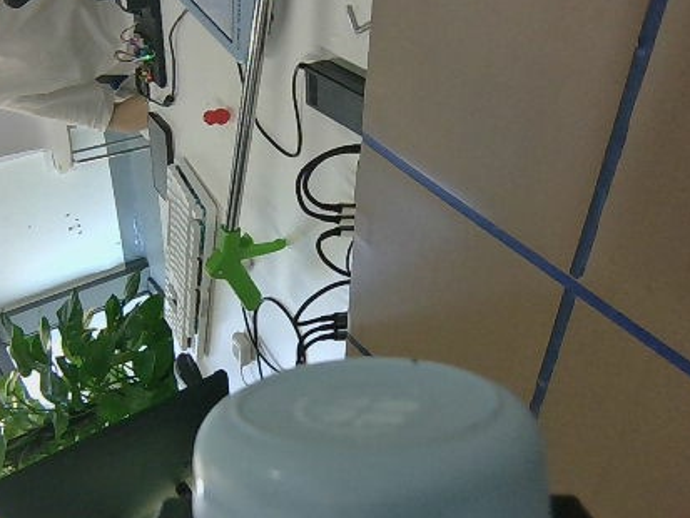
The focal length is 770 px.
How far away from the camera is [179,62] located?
1.123 metres

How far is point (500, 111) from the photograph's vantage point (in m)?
0.535

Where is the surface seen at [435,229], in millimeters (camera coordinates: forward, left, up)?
(641, -74, 24)

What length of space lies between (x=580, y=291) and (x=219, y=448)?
45.0 centimetres

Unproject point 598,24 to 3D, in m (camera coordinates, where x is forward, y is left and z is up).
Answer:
(0.447, -0.145, 0.135)

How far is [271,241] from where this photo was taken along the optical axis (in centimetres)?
107.0

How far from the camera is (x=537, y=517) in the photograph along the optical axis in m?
0.122

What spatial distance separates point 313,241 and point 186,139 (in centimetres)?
35.5

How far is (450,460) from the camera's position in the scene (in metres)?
0.113

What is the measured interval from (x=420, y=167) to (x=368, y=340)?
234mm

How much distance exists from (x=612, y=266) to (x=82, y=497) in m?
0.737

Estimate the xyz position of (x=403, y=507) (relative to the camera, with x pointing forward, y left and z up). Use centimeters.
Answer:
(10.7, -0.8, -3.4)

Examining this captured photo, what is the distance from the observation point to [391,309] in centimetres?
74.0

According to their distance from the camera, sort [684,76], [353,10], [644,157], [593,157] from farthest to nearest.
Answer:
1. [353,10]
2. [593,157]
3. [644,157]
4. [684,76]

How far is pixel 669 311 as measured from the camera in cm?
47.6

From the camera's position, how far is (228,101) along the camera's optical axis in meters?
1.021

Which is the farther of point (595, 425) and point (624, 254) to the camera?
point (595, 425)

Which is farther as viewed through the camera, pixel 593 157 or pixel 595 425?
pixel 595 425

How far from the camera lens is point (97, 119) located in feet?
5.308

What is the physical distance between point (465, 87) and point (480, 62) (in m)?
0.025

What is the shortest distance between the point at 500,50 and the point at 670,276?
181mm

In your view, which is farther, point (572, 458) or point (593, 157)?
point (572, 458)

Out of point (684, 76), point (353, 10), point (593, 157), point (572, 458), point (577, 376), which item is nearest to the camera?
point (684, 76)
